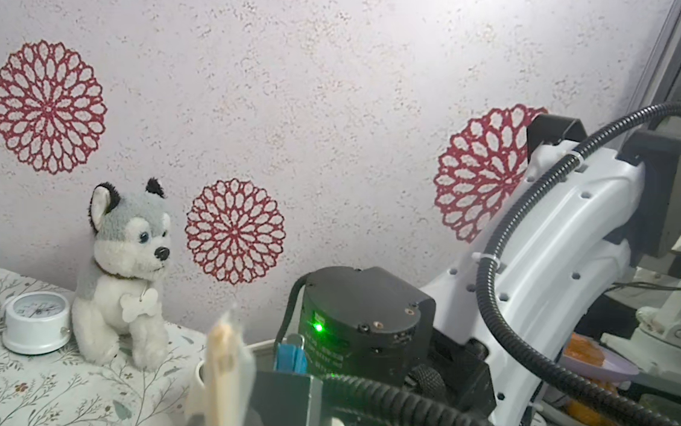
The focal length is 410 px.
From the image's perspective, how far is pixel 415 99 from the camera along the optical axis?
64.3 cm

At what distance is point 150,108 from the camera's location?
23.80 inches

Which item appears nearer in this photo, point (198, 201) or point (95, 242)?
point (95, 242)

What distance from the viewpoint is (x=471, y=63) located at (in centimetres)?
64.0

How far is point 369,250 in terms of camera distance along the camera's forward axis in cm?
68.6

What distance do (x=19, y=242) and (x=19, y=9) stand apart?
376 millimetres

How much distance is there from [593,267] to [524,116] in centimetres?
40.2

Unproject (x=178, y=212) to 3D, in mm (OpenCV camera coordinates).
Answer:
(-276, -1, 646)

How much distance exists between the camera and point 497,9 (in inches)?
24.75

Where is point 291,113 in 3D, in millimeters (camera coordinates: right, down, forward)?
(-80, -146, 627)

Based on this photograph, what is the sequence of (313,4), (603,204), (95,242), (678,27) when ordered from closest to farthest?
(603,204) < (95,242) < (313,4) < (678,27)

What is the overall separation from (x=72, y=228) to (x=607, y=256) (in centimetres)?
71.5

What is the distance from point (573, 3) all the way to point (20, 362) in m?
0.831

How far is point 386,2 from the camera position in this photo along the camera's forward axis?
24.00 inches

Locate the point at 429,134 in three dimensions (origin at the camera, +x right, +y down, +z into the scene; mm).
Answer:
(121, -110, 656)

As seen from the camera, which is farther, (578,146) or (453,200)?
(453,200)

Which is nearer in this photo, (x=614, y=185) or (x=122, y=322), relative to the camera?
(x=614, y=185)

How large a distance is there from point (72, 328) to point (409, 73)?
583 mm

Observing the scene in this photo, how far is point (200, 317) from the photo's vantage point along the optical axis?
690 mm

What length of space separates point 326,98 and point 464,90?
19.5 cm

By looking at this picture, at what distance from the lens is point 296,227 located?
66.8 centimetres

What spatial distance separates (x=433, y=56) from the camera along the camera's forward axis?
0.633 meters

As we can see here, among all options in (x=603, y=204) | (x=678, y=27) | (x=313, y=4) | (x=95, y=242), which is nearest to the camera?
(x=603, y=204)
